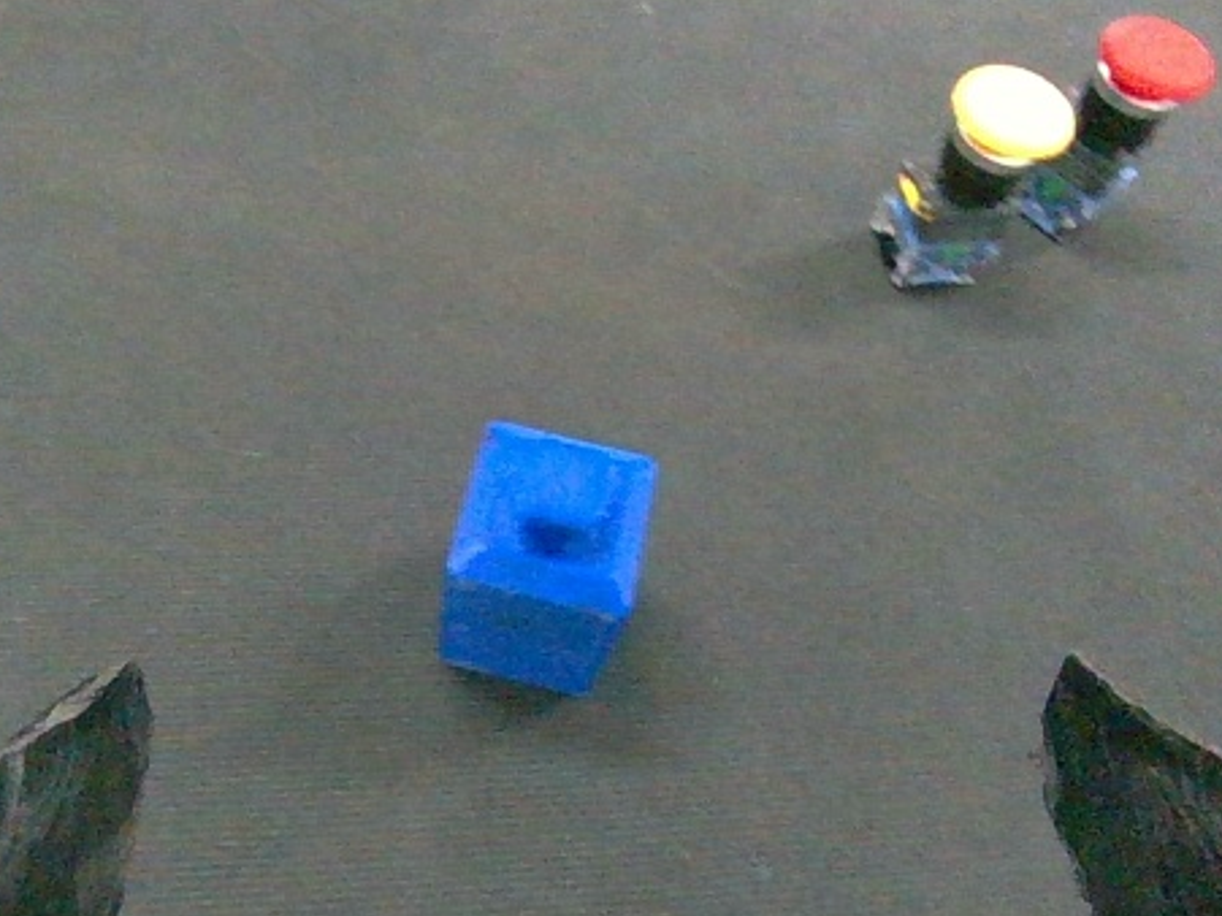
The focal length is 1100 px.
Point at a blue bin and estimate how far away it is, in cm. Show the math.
Pixel: (548, 543)
Edges: (453, 536), (634, 582)
Apparent size = √((634 - 453)² + (582 - 536)²) = 187 px
Physical size ≈ 4.6 cm
Depth = focal length × physical size / apparent size = 1100 × 4.6 / 187 = 27.1 cm
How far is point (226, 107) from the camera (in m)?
0.447
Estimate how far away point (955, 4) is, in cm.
52.2
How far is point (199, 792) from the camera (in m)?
0.308
